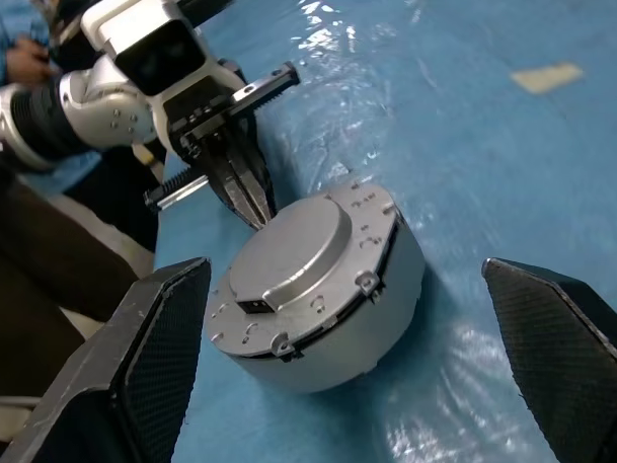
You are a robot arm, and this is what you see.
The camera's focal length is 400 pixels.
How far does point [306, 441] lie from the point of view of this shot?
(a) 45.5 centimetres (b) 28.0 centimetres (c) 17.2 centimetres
c
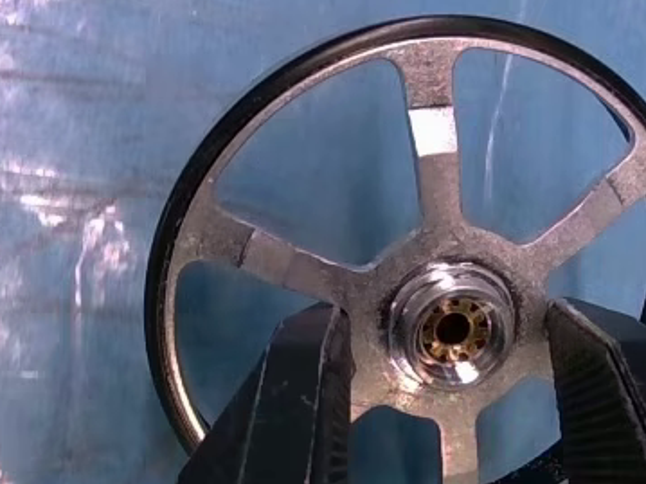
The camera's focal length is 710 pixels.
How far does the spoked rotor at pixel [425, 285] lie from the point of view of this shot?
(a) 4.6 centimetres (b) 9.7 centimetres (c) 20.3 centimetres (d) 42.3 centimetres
b
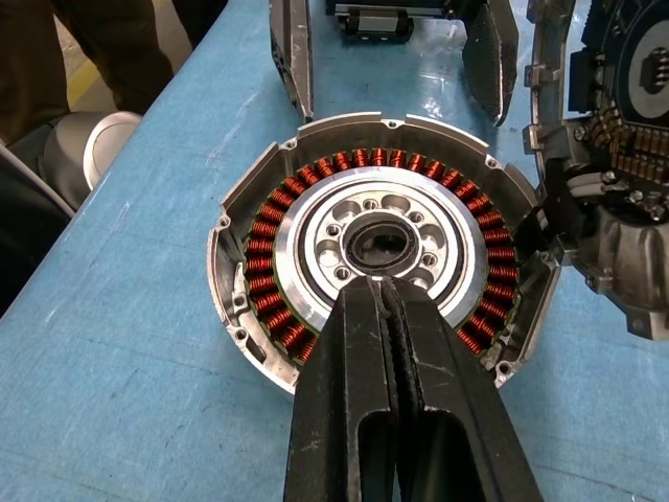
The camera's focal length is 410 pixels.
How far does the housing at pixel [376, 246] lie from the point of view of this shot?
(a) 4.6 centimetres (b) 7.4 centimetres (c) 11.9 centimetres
c
